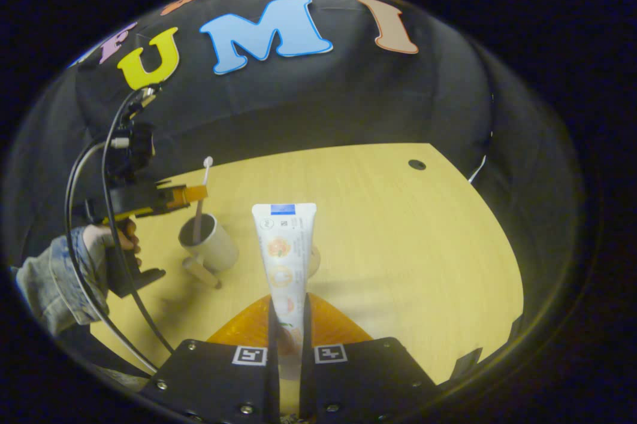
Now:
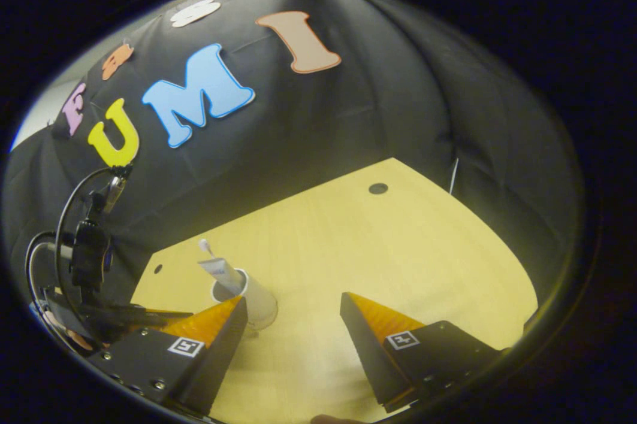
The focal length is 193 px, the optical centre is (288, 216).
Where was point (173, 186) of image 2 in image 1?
[204, 113]
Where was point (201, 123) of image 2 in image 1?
[262, 56]
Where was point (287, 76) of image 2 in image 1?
[368, 45]
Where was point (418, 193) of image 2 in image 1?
[447, 179]
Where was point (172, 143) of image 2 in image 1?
[219, 70]
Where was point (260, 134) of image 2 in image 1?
[322, 83]
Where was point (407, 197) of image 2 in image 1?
[438, 180]
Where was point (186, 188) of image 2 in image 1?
[218, 117]
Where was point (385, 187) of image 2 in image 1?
[419, 165]
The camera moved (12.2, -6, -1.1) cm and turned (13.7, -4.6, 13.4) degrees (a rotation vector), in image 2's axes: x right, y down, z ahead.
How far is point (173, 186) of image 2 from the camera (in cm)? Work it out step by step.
In image 1: (204, 113)
Lens distortion: too large to triangulate
Estimated depth ≈ 62.0 cm
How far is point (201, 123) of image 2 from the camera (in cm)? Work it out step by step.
In image 1: (262, 56)
Lens distortion: too large to triangulate
Estimated depth ≈ 48.1 cm
